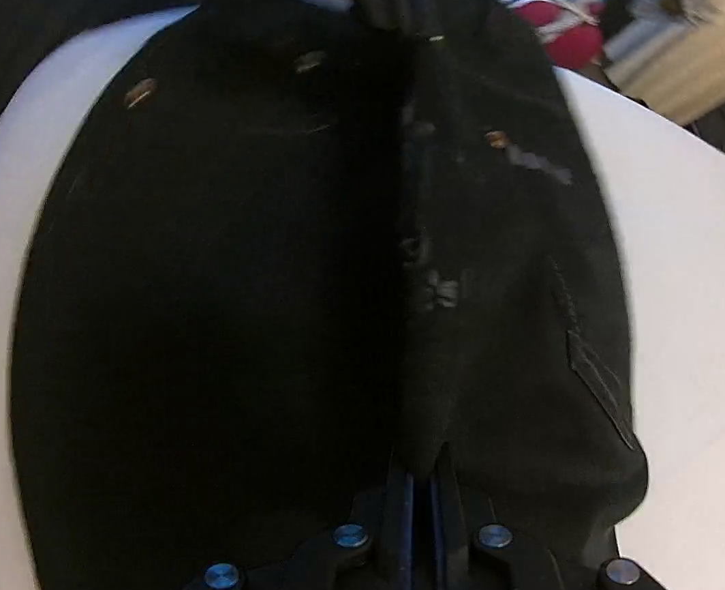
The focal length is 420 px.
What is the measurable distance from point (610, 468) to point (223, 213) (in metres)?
0.19

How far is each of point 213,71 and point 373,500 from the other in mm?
194

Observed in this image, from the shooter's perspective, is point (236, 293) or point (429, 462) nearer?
point (429, 462)

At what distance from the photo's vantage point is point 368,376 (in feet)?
0.45

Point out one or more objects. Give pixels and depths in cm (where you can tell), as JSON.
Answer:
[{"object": "bed", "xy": [722, 282]}, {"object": "pants", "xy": [209, 295], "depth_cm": 14.2}]

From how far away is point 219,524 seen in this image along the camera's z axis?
0.12m

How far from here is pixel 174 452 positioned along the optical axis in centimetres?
12.1

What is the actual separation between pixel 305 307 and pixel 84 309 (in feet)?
0.28

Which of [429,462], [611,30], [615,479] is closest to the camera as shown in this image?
[429,462]

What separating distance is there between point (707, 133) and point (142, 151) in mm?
2125

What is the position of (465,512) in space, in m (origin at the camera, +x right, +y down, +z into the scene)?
(0.021, 0.046, 0.078)

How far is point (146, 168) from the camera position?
0.498 feet

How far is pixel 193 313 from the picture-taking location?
139mm

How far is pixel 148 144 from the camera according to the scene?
0.15m

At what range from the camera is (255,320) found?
0.464ft

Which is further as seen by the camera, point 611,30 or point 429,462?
point 611,30

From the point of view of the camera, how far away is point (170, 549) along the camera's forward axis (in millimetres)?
110

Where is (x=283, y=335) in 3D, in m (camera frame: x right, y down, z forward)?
(-0.027, 0.013, 0.141)
